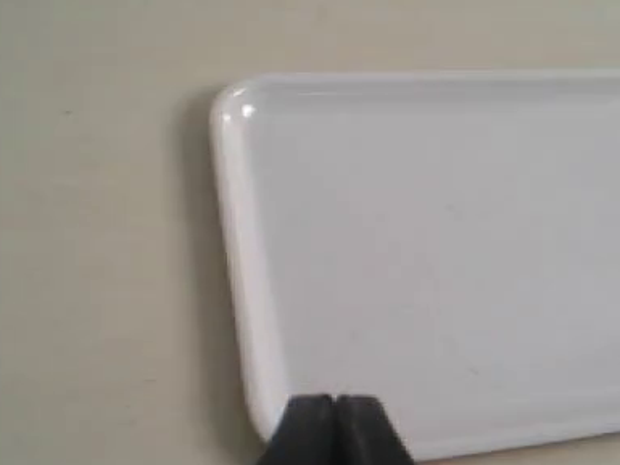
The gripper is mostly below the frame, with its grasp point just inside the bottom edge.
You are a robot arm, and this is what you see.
Along the gripper's pointing direction, how far is the fingertip plane from the tray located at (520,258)? (Unit: m)
0.240
Relative to my fingertips, how far to the side is the tray? (Unit: m)
right 0.085
